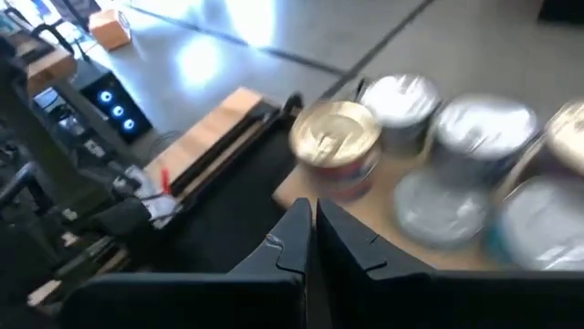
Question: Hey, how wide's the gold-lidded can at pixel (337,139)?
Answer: 8.9 centimeters

